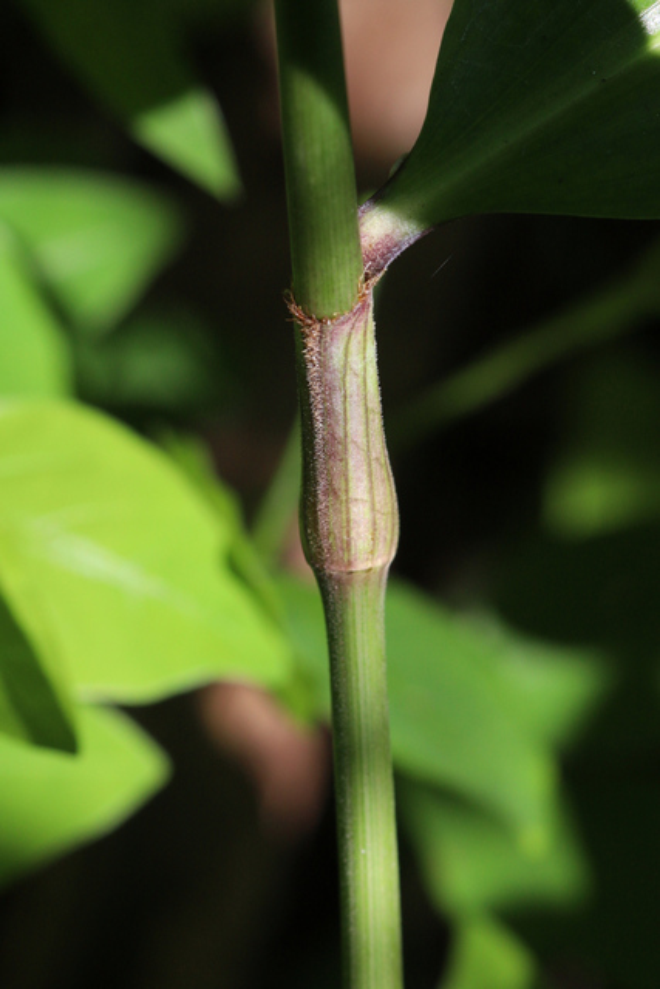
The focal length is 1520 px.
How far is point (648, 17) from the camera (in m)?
0.101
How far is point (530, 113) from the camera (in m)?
0.102
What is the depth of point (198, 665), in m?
0.141
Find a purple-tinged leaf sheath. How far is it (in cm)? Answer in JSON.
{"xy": [345, 447], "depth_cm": 10.1}
